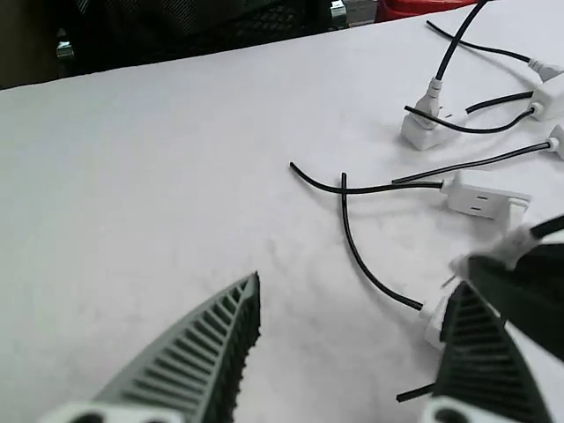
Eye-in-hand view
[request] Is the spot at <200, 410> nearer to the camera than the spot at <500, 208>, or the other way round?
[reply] The spot at <200, 410>.
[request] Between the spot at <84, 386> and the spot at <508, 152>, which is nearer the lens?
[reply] The spot at <84, 386>.
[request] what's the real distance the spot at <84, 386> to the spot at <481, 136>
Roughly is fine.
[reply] 14 inches.
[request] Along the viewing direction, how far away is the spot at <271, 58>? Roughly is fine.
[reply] 18 inches.
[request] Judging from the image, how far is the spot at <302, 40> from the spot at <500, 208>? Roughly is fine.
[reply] 12 inches.
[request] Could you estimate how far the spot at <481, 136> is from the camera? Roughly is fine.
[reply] 14 inches.
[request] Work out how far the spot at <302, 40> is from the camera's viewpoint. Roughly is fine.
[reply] 19 inches.
